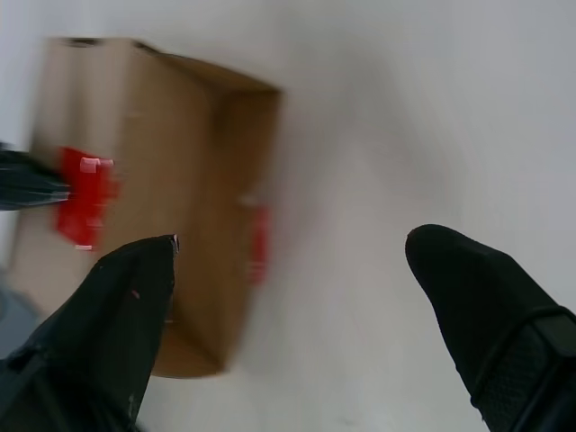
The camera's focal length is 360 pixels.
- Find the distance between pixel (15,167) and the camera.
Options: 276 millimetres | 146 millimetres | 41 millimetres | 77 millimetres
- 146 millimetres
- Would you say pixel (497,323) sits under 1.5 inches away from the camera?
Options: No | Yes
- No
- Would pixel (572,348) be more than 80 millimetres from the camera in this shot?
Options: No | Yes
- No
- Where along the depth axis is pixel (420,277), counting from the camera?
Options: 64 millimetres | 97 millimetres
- 97 millimetres
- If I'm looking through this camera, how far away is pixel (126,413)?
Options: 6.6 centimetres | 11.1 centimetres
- 6.6 centimetres
